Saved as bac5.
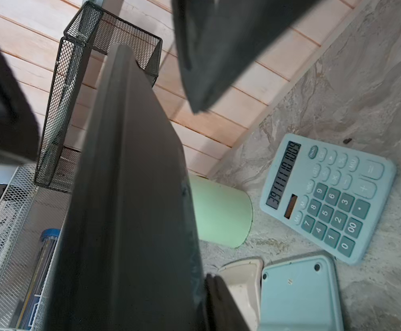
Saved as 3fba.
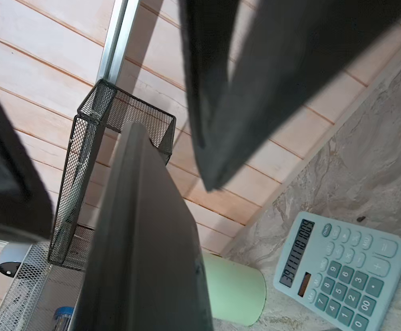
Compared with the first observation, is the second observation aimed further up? Yes.
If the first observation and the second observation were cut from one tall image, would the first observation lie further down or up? Down.
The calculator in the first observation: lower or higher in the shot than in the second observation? Higher.
